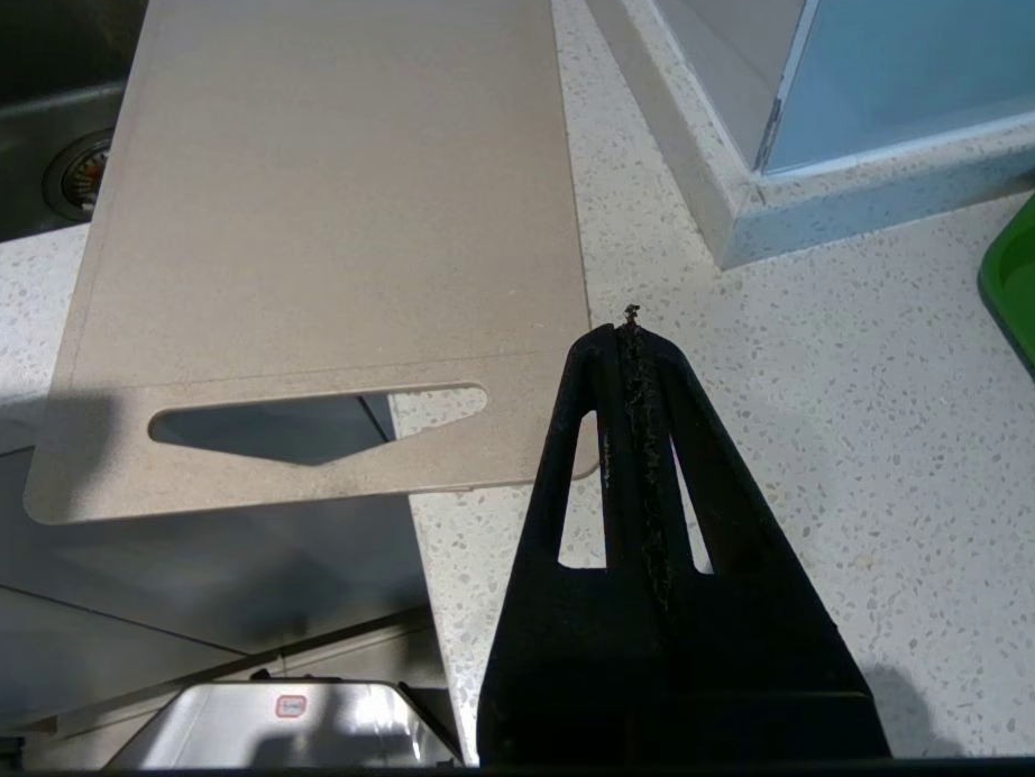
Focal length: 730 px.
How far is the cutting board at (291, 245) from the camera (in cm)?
36.9
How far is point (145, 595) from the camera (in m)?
0.62
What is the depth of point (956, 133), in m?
0.33
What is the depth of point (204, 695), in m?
0.88
